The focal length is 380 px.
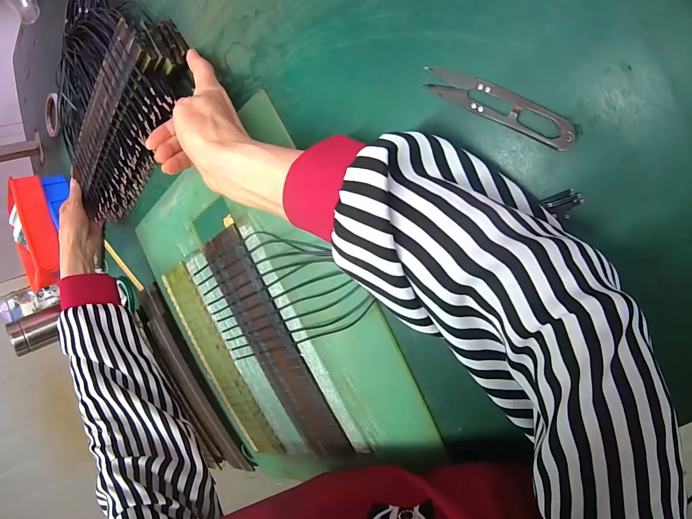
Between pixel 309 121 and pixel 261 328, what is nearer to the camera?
pixel 309 121

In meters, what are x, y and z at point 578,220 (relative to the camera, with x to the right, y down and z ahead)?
(0.142, -0.020, 0.195)

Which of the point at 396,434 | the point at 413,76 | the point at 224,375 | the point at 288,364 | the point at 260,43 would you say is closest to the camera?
the point at 413,76

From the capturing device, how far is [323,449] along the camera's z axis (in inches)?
14.61

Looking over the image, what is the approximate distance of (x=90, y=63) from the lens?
315 millimetres

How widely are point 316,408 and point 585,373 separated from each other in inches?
10.88

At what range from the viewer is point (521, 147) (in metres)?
0.205

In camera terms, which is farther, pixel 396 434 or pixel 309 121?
pixel 396 434

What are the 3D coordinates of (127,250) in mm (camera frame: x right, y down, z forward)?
(-322, -8, 490)

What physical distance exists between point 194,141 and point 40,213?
482mm

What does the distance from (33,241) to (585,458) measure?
714mm

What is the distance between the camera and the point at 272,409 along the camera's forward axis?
1.315 feet

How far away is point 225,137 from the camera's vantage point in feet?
0.770

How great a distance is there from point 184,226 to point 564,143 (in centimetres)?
37.0

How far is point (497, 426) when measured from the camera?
26.8 cm

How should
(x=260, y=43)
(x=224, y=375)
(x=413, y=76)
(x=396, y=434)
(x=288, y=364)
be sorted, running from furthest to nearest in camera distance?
1. (x=224, y=375)
2. (x=288, y=364)
3. (x=396, y=434)
4. (x=260, y=43)
5. (x=413, y=76)

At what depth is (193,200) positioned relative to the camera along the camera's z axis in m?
0.367

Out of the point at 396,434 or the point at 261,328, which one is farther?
the point at 261,328

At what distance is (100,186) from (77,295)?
0.141 metres

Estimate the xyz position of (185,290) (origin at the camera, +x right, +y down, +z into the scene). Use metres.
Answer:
(-0.188, 0.039, 0.414)

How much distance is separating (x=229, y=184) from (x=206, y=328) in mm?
235

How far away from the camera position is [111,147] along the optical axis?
0.348m

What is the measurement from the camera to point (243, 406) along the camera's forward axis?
1.394ft
